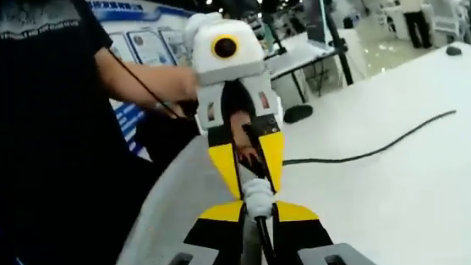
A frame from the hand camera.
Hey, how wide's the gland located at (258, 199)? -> 2.1 cm.
